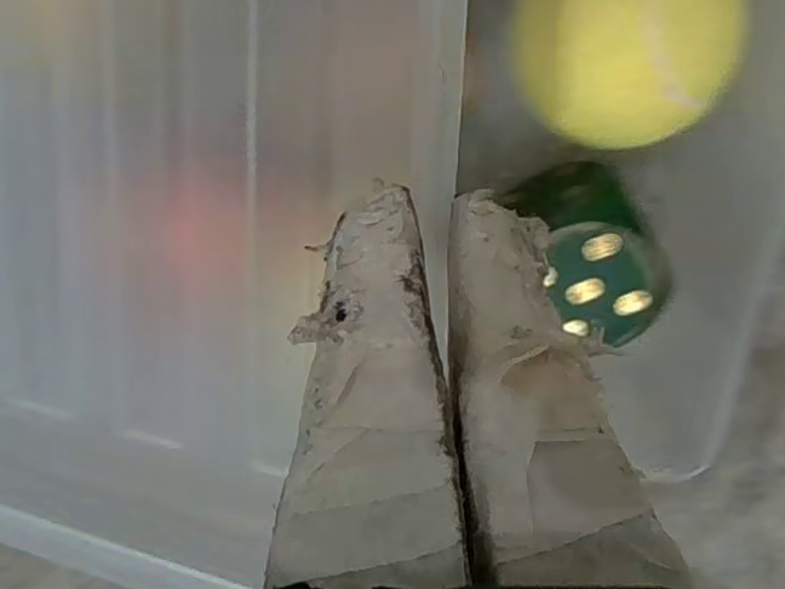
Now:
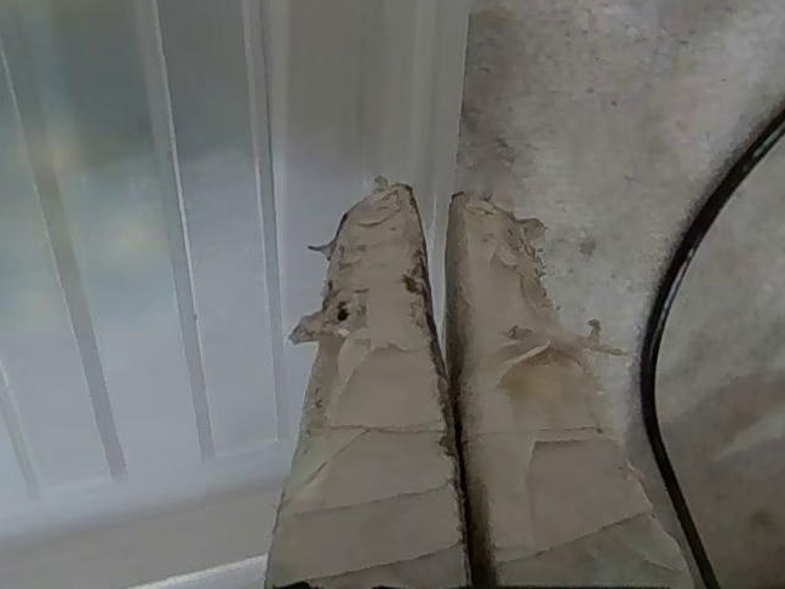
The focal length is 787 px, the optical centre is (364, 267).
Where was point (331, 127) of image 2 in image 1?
[743, 263]
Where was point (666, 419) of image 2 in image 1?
out of view
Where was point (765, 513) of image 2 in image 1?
out of view
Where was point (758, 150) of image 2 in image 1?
out of view
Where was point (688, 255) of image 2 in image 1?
out of view
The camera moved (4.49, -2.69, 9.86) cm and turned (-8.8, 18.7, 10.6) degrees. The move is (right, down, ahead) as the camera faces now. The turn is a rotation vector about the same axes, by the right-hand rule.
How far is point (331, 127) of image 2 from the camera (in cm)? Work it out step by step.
Same point in image 1: (743, 263)
Lens distortion: small
Without the rotation = (743, 263) rotated by (8.8, -18.7, -10.6) degrees = (448, 105)
Shift in x = 448 - 331 = 117 px
Pixels from centre = 448 - 364 = 84 px
Depth = (focal length × move right - pixels from centre × move ahead) / shift = (787 × 4.49 - 84 × 9.86) / 117 = (3533.63 - 828.24) / 117 = 2705.39 / 117 = 23.1 cm
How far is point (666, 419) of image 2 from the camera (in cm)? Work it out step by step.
Same point in image 1: out of view, so can't triangulate
Estimated depth ≈ 34.6 cm
